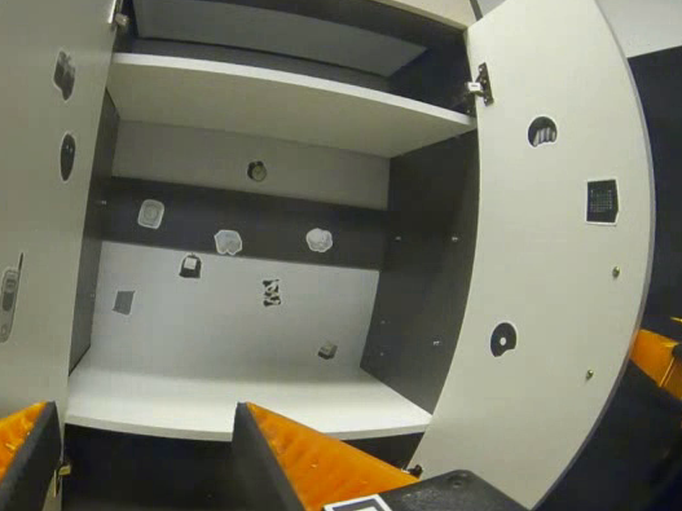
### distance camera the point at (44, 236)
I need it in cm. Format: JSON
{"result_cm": 22.7}

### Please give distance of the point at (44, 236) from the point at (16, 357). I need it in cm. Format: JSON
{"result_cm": 10.0}

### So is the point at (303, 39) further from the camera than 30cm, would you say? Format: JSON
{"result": true}

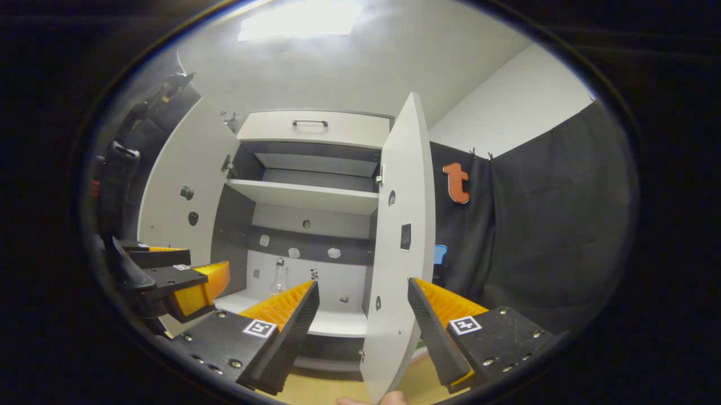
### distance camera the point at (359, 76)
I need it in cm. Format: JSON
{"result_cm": 107.7}

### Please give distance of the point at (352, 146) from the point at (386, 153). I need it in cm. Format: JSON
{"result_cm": 10.7}

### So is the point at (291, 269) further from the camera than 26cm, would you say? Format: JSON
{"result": true}

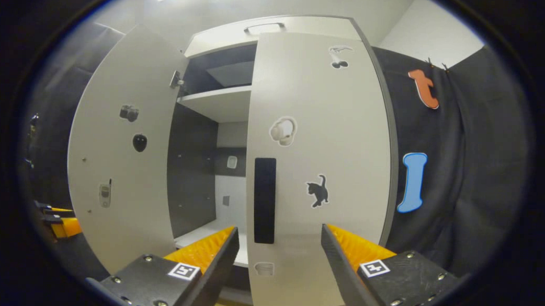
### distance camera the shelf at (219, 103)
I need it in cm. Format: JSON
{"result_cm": 39.4}

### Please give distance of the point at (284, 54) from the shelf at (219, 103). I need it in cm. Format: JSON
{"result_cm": 21.5}

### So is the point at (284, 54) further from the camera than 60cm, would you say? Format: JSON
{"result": false}

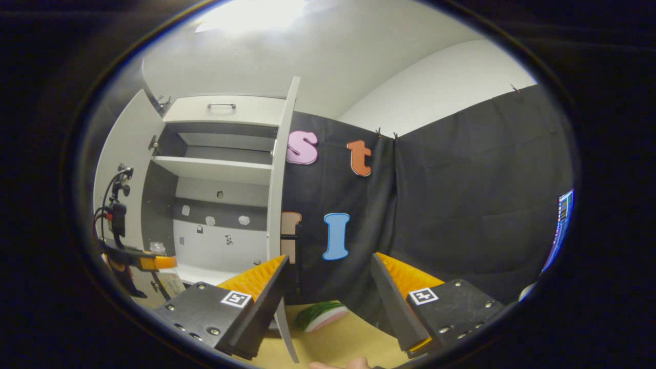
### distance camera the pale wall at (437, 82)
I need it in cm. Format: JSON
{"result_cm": 73.8}

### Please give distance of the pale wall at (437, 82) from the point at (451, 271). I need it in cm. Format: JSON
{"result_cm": 134.9}

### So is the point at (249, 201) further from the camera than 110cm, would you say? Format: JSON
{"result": false}

